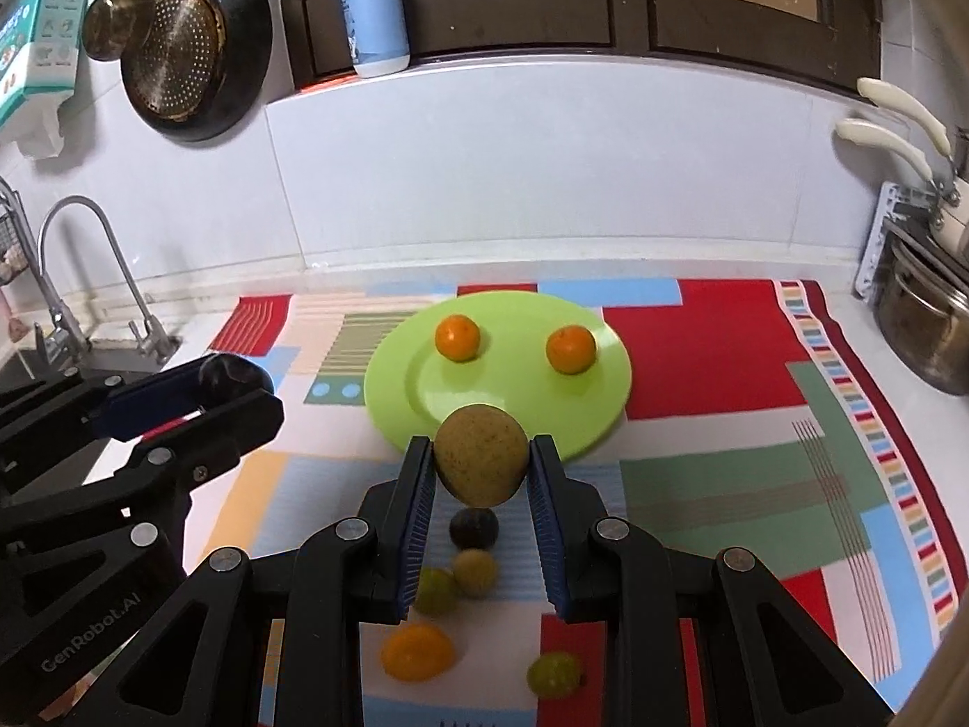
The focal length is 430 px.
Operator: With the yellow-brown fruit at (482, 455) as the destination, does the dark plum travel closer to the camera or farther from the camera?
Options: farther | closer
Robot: closer
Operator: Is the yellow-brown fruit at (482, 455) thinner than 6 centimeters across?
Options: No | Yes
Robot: Yes
